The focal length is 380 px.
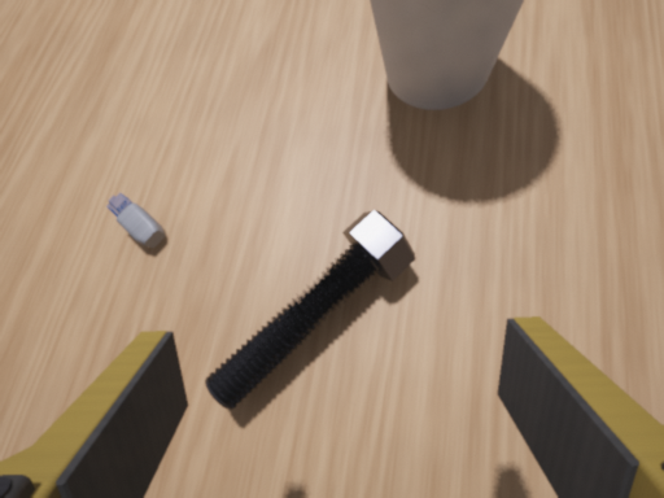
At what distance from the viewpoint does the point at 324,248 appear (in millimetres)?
211

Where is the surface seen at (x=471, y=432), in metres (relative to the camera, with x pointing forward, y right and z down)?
(0.170, 0.062, 0.081)

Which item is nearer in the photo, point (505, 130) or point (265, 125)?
point (505, 130)

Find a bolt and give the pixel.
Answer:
(302,315)

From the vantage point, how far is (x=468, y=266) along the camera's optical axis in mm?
194

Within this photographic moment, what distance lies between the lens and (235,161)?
0.789 ft

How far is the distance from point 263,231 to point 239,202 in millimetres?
26

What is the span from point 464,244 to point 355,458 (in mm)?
116

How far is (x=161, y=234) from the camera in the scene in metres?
0.225

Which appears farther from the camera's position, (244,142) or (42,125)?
(42,125)

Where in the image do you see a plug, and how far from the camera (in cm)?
[136, 221], 22.2 cm

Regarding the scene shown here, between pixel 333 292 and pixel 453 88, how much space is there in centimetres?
13.0

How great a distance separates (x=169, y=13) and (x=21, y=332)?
25.0cm

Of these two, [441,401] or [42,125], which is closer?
[441,401]

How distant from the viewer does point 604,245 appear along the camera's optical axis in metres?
0.186

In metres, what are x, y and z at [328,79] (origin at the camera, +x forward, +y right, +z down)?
(0.249, -0.002, -0.110)

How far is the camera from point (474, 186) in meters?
0.208

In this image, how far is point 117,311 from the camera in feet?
0.721

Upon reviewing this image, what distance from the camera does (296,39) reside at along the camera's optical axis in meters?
0.266
